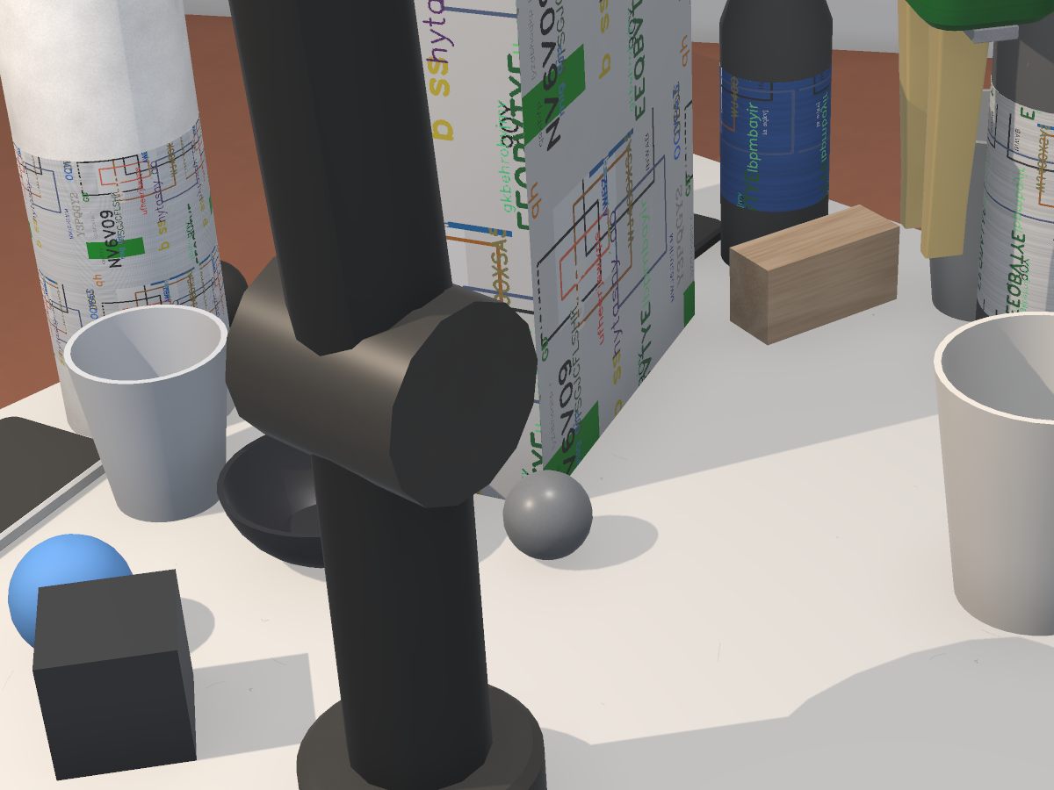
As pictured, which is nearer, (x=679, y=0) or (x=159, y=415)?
(x=159, y=415)

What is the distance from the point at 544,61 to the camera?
86.8 centimetres

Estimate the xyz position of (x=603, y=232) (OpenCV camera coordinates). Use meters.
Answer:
(0.036, -0.076, 0.965)

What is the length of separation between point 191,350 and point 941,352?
356 mm

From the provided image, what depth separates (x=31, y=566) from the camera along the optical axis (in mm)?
853

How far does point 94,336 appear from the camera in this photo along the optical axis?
37.97 inches

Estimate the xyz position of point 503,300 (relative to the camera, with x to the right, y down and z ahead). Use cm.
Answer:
(-1.0, -4.2, 90.8)

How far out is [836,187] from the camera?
9.524ft

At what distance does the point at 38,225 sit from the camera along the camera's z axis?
97.7 centimetres

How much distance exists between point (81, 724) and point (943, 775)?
0.332 m

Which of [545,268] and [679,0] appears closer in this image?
[545,268]

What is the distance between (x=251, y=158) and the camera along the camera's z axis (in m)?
3.098

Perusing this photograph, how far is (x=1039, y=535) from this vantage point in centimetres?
82.3

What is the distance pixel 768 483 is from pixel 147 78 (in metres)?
0.341

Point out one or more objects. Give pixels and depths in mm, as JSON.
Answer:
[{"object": "cube", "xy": [114, 674], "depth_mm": 789}, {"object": "cup", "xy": [156, 417], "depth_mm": 926}]

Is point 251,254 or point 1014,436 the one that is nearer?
point 1014,436

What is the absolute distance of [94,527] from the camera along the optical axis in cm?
96.3

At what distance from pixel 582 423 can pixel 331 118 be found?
400 millimetres
